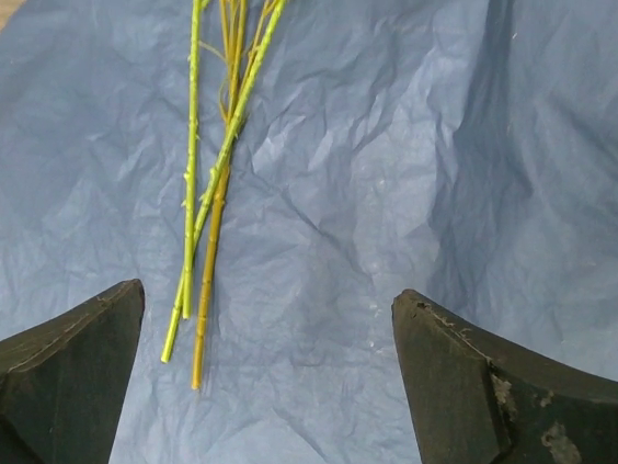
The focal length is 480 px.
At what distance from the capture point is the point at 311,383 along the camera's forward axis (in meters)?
0.273

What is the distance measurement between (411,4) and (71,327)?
0.785 ft

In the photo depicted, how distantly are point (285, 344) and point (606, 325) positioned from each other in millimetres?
163

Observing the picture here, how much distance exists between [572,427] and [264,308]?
0.235m

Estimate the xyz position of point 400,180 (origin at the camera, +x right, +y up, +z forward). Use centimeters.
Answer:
(4.7, 2.7, 25.5)

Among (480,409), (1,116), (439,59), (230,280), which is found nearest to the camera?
(480,409)

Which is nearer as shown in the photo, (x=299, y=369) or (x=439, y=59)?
(x=439, y=59)

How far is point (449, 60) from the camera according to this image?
24.1 centimetres

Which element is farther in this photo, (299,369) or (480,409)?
(299,369)

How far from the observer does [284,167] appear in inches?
11.45

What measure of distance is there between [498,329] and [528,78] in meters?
0.103

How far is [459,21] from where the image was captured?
0.785 feet

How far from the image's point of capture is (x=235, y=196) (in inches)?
11.97

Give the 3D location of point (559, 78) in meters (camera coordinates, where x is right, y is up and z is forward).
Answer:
(0.092, 0.057, 0.183)

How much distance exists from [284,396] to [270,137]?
0.157 m

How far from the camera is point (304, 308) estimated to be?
0.280 metres

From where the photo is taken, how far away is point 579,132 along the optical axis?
179mm

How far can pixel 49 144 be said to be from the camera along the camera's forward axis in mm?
351

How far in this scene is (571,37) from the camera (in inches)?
7.11

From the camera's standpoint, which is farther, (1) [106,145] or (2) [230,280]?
(1) [106,145]

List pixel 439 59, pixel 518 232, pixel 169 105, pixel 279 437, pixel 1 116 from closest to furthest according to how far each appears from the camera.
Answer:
pixel 518 232
pixel 439 59
pixel 279 437
pixel 169 105
pixel 1 116

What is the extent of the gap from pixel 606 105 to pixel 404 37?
0.116 m

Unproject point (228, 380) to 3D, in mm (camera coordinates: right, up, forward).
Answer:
(-51, -92, 291)
